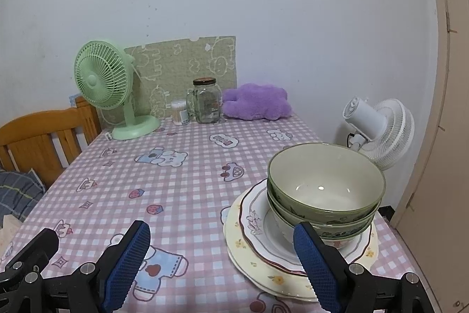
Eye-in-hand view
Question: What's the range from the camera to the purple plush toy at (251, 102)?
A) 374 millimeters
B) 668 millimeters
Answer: B) 668 millimeters

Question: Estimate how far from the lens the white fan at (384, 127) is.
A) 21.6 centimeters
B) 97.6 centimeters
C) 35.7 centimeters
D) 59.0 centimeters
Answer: D) 59.0 centimeters

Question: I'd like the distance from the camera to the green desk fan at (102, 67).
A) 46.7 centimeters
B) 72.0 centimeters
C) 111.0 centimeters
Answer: A) 46.7 centimeters

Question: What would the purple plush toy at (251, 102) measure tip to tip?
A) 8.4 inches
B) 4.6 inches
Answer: A) 8.4 inches

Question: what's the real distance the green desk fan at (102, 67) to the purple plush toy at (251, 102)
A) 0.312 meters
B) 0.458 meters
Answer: B) 0.458 meters

